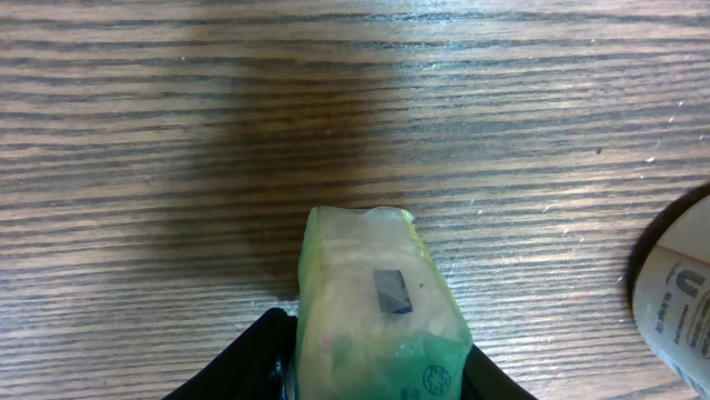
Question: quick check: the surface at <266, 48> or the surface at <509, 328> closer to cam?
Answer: surface at <266, 48>

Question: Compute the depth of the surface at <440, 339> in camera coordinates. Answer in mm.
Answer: 65

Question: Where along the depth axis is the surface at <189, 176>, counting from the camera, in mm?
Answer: 92

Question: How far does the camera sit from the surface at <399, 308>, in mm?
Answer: 68

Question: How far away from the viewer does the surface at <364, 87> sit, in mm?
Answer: 87

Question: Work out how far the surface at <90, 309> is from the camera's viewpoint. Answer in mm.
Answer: 103

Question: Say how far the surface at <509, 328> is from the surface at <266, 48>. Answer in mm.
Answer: 107

